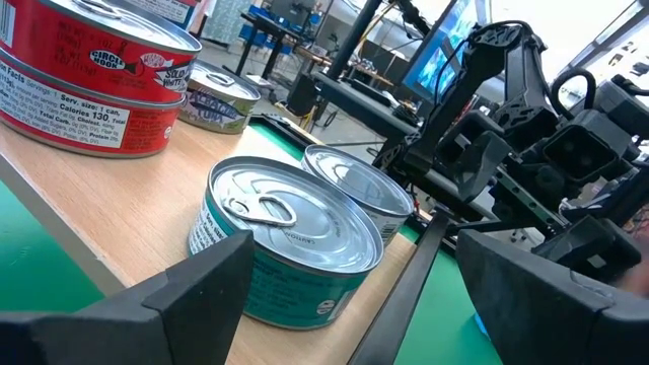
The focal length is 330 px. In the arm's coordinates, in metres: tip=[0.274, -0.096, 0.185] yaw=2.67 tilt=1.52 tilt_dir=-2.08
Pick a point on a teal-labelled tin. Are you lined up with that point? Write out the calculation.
Teal-labelled tin: at (284, 238)
Going straight down, the gripper lands at: (318, 294)
Gap right in the image ≈ -0.018 m
Gap up in the image ≈ 0.017 m
Image right, in the arm's axes = (cos(yaw), sin(yaw)) = (cos(2.67), sin(2.67)) = (-0.891, 0.454)
Image up, in the arm's axes = (-sin(yaw), cos(yaw)) = (-0.454, -0.891)
Move = gap right × image right + gap up × image up = -0.018 × (-0.891, 0.454) + 0.017 × (-0.454, -0.891) = (0.008, -0.023) m
Target = tip + move = (0.274, -0.096) + (0.008, -0.023) = (0.282, -0.119) m
Distance to move = √(0.008² + (-0.023)²) = 0.024 m
Lined up (within 0.02 m)? 0.024 ≥ 0.02, so no
